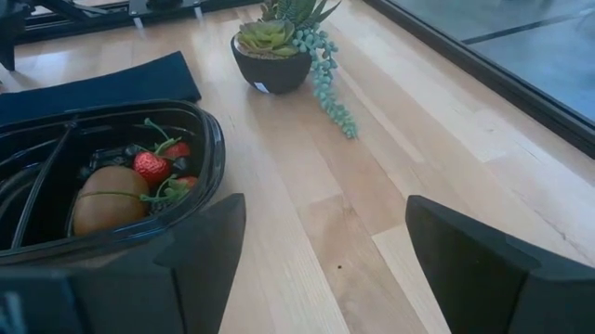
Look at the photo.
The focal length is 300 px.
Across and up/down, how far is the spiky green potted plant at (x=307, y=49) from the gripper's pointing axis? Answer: right: 1 millimetre and up: 60 millimetres
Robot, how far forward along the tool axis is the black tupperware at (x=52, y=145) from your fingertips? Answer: 176 millimetres
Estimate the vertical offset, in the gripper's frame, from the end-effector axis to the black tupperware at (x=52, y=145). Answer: down: 24 millimetres
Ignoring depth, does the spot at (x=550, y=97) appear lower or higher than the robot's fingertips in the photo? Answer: higher
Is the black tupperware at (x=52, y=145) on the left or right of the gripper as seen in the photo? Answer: left
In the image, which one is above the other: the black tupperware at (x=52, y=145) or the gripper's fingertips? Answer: the black tupperware at (x=52, y=145)
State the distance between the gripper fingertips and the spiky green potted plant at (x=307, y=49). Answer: 267 millimetres
